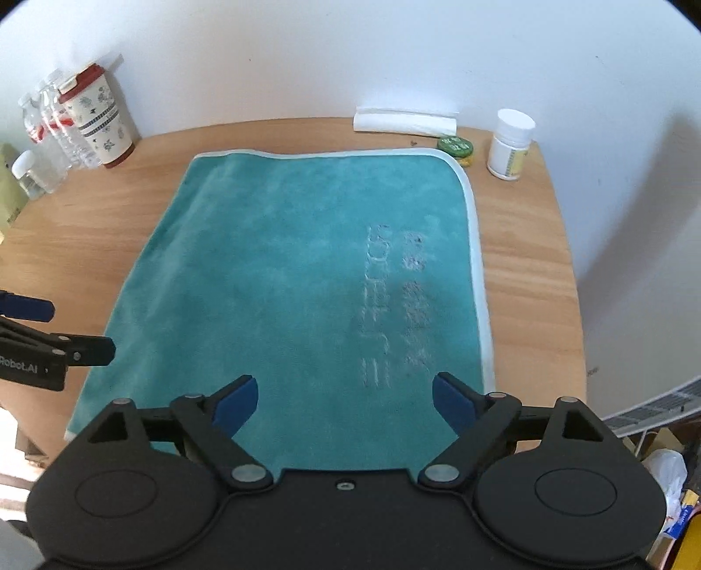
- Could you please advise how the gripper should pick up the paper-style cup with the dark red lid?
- Grip it gently around its sides and keep it upright, so that it isn't crushed or tipped over.
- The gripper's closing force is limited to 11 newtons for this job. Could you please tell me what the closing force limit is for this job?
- The closing force limit is 11 newtons.
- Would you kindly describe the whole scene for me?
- A black gripper with blue-tipped fingers is in front of a wooden table that has a teal, pale-edged cloth laid over it. Clear plastic bottles and a patterned cup stand at the back left, while a white rolled item, a small green round item and a white bottle sit along the back right. A pale wall is behind the table, and part of another robot arm reaches in from the left.
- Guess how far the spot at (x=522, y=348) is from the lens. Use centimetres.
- 22.1cm.
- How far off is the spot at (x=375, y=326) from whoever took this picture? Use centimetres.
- 23.1cm.
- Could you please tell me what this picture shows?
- It shows a robot gripper over a wooden table with a teal cloth spread on it and a few items around the edges.
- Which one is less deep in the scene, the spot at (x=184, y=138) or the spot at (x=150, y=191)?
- The spot at (x=150, y=191).
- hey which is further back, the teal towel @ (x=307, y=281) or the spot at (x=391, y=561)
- The teal towel @ (x=307, y=281).
